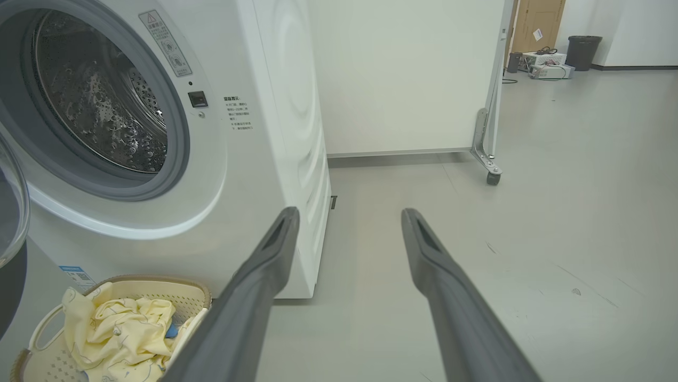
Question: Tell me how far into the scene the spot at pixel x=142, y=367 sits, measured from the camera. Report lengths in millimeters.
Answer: Depth: 386mm.

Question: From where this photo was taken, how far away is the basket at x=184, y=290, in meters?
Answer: It's about 0.467m away.

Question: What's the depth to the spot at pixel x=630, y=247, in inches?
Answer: Somewhere near 23.1in.

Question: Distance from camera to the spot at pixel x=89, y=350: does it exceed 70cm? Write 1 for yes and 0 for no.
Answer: 0

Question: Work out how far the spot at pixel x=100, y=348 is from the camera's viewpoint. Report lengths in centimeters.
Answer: Estimated at 41.3cm.

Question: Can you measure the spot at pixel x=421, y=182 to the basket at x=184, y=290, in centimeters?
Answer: I'd say 74.2cm.

